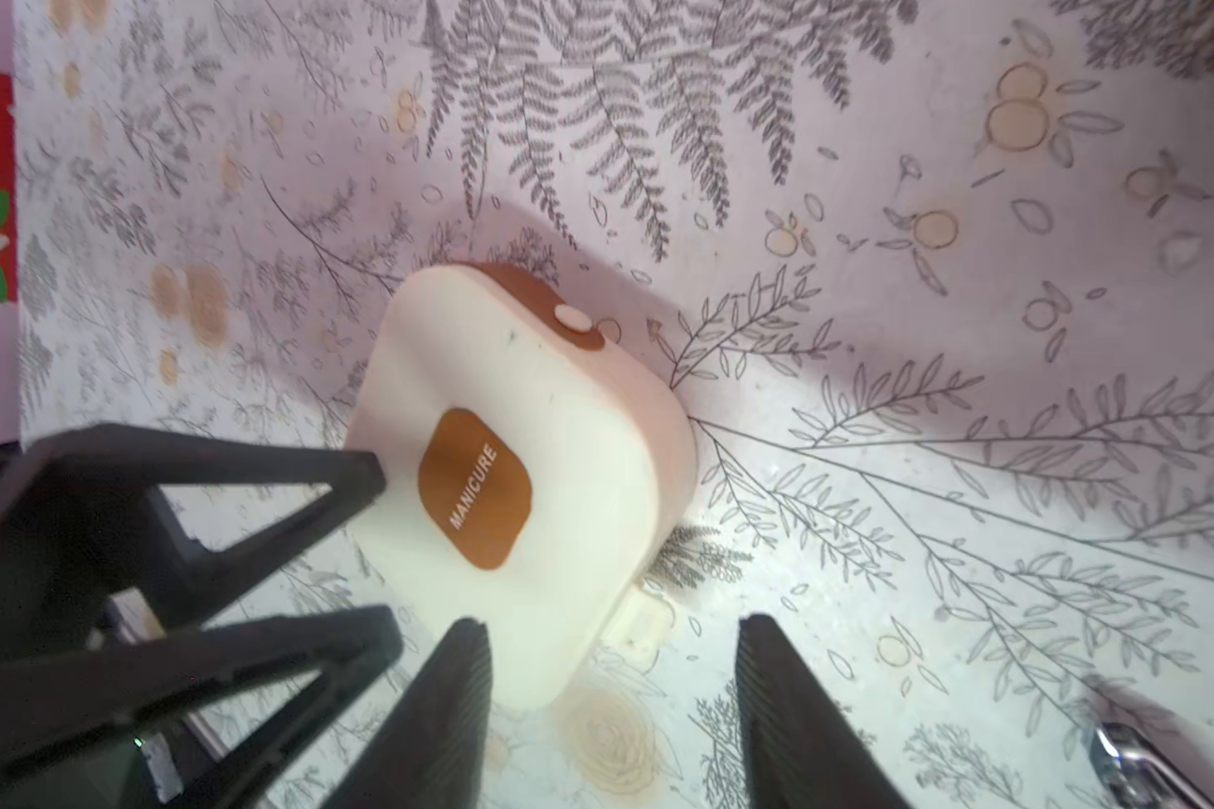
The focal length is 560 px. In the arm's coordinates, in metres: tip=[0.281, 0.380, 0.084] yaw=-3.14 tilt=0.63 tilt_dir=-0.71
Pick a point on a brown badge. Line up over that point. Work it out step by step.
Brown badge: at (472, 472)
Going straight down, the gripper lands at: (736, 516)
Error right in the image ≈ -0.069 m
Error up in the image ≈ 0.009 m
Image right, in the arm's axes = (cos(yaw), sin(yaw)) = (cos(-3.14), sin(-3.14)) = (-1.000, -0.002)
Image up, in the arm's axes = (-sin(yaw), cos(yaw)) = (0.002, -1.000)
Move = error right × image right + error up × image up = -0.069 × (-1.000, -0.002) + 0.009 × (0.002, -1.000) = (0.069, -0.009) m
New position = tip + move = (0.281, 0.380) + (0.069, -0.009) = (0.350, 0.371) m
Length of the move = √(0.069² + (-0.009)²) = 0.070 m
Already lined up (within 0.02 m)? 0.070 ≥ 0.02, so no
